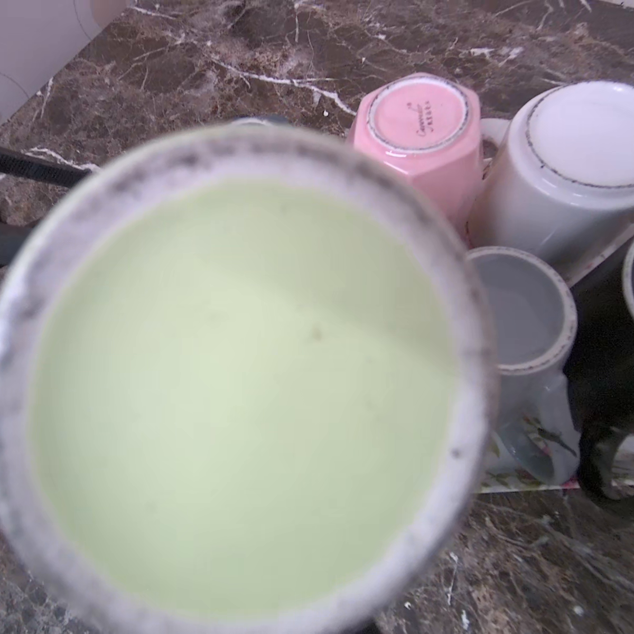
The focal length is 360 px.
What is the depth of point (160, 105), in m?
0.40
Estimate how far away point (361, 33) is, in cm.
37.1
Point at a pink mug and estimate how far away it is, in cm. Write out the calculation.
Pixel: (417, 130)
Edges: (377, 89), (481, 175)
Size in pixels = √((481 - 377)² + (175 - 89)²) = 135 px
Actual size ≈ 6.6 cm
Distance = focal length · actual size / size in pixels = 360 · 6.6 / 135 = 17.6 cm
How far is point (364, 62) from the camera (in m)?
0.36
